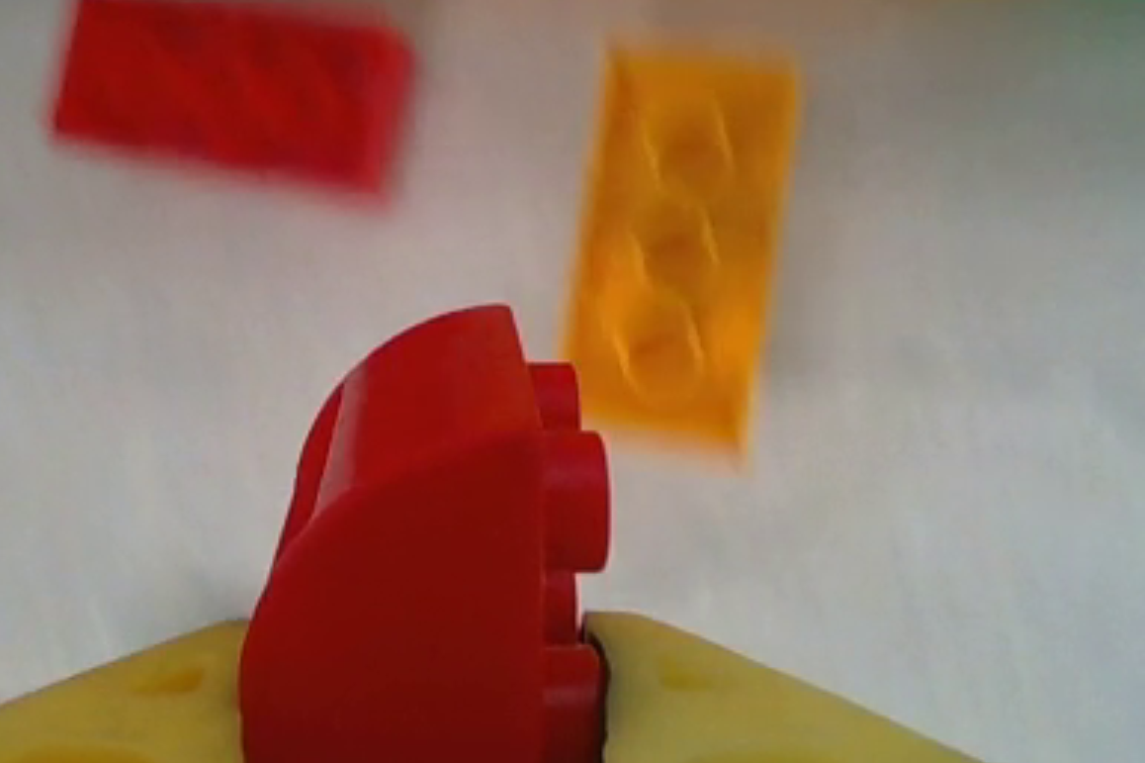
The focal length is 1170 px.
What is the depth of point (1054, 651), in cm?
18.9
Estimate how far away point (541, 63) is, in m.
0.218
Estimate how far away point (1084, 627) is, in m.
0.188
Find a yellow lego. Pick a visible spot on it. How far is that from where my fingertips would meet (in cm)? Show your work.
Where the fingertips would meet: at (420, 684), depth ≈ 9.3 cm
Yellow lego: at (689, 179), depth ≈ 18.9 cm
Forward = object depth - fingertip depth = 18.9 - 9.3 = 9.6 cm
Right of the fingertips ≈ 4.5 cm
Down from the fingertips ≈ -4.6 cm
Total distance = √(forward² + right² + down²) = √(9.6² + 4.5² + (-4.6)²) = 11.6 cm
